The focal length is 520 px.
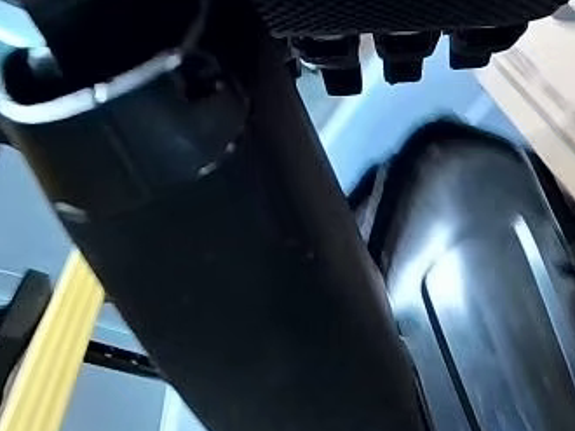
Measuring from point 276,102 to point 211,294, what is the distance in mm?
22

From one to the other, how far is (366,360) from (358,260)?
0.014m

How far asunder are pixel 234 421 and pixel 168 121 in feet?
0.135

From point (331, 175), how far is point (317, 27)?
0.020 m

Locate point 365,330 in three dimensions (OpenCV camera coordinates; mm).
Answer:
(10, 15, 67)

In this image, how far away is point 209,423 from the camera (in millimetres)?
71

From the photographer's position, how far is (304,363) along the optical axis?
65 millimetres

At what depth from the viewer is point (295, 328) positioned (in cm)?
6.2

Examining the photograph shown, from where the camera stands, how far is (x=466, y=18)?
0.212 ft

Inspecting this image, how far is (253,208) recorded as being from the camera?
5.4 cm

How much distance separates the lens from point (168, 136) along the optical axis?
50 millimetres

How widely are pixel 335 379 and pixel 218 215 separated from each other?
2.8 centimetres

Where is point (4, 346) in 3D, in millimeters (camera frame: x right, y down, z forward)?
(-427, 200, 860)

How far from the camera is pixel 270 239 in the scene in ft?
0.185

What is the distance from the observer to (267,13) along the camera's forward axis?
6.5 cm

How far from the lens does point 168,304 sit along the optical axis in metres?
0.059

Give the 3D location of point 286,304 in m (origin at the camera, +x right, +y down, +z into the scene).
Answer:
(0.000, 0.010, 0.060)

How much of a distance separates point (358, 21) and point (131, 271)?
0.135ft
